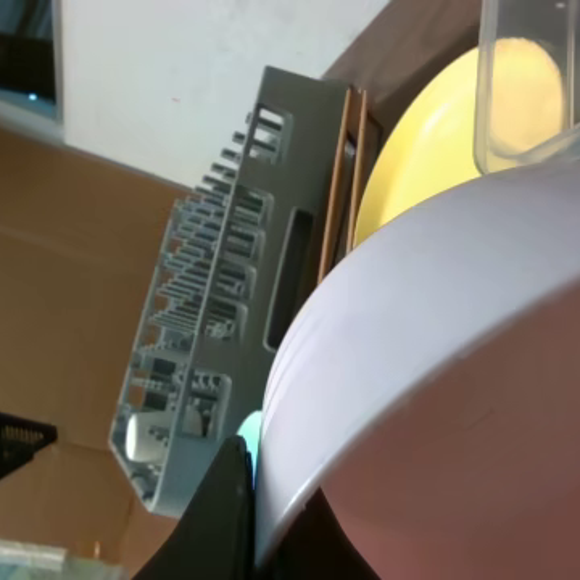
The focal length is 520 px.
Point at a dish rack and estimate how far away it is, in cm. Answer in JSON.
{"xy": [237, 260], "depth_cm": 51.8}
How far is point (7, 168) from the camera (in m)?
1.08
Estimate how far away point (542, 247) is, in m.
0.06
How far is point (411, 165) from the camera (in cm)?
39.3
